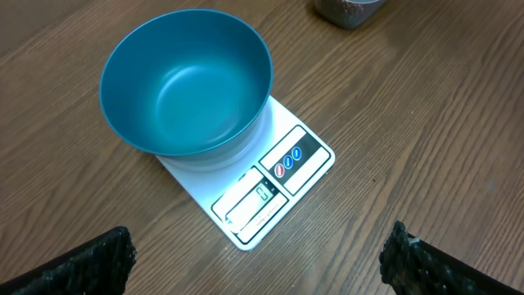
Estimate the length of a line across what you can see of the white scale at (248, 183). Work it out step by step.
Real span ≈ 15.2 cm
Opposite edges: (200, 207), (298, 118)
Span in pixels = √((298 - 200)² + (207 - 118)²) = 132 px
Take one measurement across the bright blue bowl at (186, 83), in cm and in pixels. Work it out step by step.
Real span ≈ 16.5 cm
Opposite edges: (108, 121), (264, 43)
Span in pixels = √((264 - 108)² + (121 - 43)²) = 174 px
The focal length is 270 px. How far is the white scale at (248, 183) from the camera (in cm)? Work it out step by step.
Distance from the camera = focal length · real span / span in pixels = 270 · 15.2 / 132 = 31.1 cm
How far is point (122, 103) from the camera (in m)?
0.273
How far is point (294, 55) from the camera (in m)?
0.385
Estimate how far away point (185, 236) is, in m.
0.295
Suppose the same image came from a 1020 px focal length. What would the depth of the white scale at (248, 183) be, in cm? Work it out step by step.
Distance from the camera = focal length · real span / span in pixels = 1020 · 15.2 / 132 = 117.5 cm
